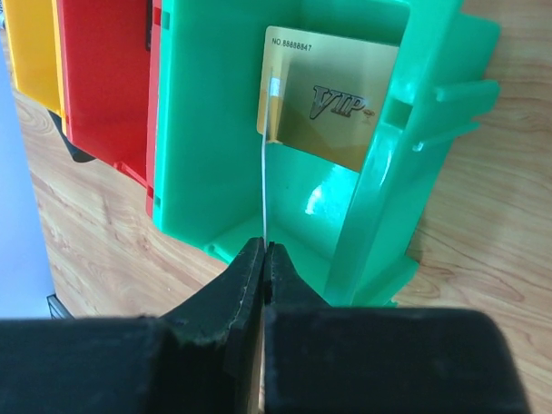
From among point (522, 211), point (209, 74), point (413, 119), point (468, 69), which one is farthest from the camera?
point (209, 74)

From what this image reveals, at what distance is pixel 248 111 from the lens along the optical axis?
0.21m

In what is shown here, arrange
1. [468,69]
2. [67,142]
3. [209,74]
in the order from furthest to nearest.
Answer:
[67,142] > [209,74] > [468,69]

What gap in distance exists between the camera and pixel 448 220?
0.18 metres

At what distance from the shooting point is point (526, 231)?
159mm

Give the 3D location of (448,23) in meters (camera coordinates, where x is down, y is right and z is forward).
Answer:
(-0.043, 0.040, 0.089)

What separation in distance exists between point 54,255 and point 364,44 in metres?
0.74

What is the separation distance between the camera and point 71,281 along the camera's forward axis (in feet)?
2.24

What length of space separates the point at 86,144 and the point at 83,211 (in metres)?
0.29

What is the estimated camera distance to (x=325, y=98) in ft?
0.57

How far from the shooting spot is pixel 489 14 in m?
0.15

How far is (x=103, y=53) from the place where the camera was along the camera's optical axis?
263mm

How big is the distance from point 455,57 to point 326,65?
0.06m

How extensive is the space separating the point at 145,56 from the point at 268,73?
0.437ft

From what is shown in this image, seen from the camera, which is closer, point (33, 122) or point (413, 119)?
point (413, 119)

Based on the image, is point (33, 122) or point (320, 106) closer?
point (320, 106)

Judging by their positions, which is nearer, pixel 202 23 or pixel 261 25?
pixel 202 23

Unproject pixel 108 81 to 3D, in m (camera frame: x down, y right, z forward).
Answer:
(-0.089, -0.118, 0.274)

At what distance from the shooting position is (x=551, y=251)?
15.4cm

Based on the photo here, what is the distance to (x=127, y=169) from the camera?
30.6 cm

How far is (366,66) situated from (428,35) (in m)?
0.07

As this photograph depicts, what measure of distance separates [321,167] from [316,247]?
51 mm

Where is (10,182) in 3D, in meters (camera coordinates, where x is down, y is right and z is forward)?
(-0.046, -0.491, 0.722)
